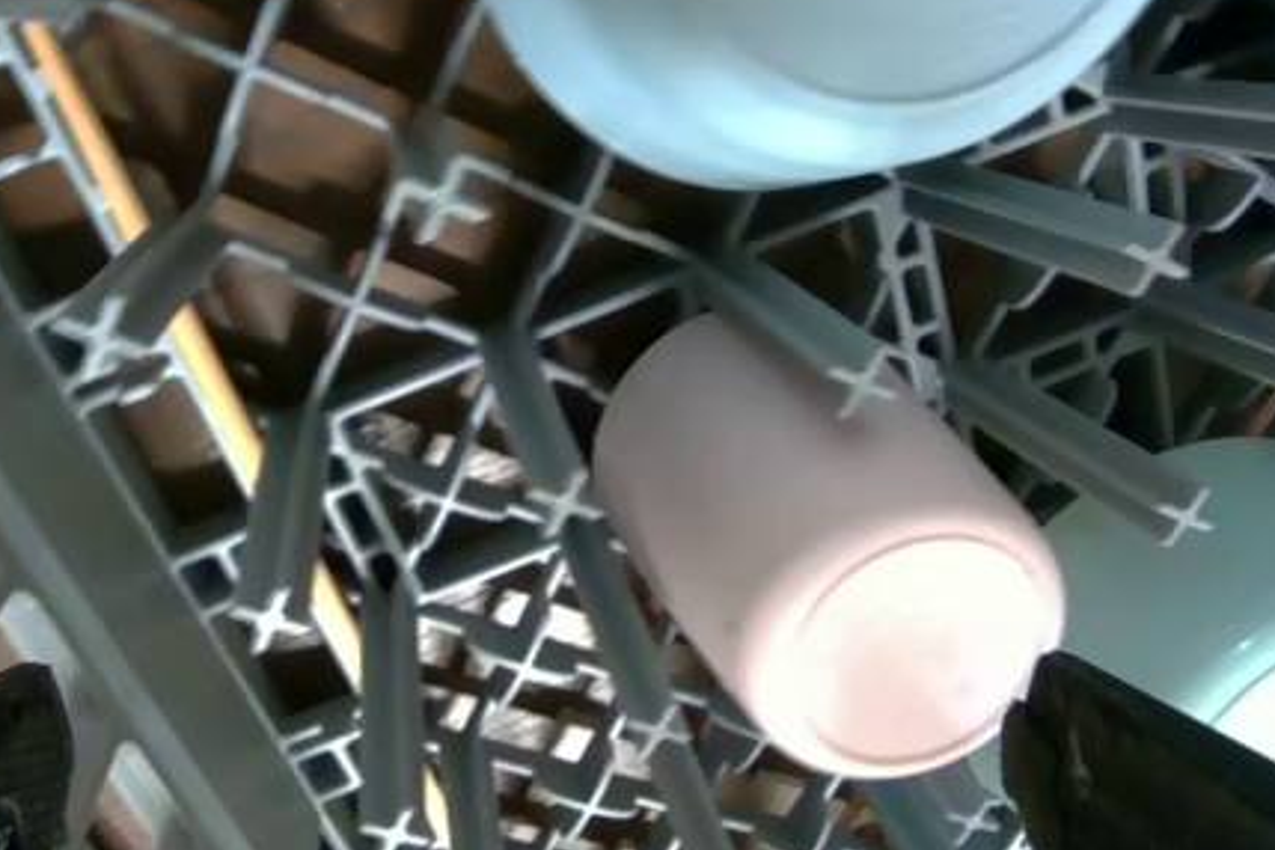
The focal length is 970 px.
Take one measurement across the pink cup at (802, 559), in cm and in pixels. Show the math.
Physical size ≈ 5.9 cm
Edge pixels: (702, 651), (945, 428)
Size in pixels = √((945 - 702)² + (651 - 428)²) = 330 px
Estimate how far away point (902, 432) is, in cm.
16.8
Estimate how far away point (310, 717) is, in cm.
26.2
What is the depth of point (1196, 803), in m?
0.07
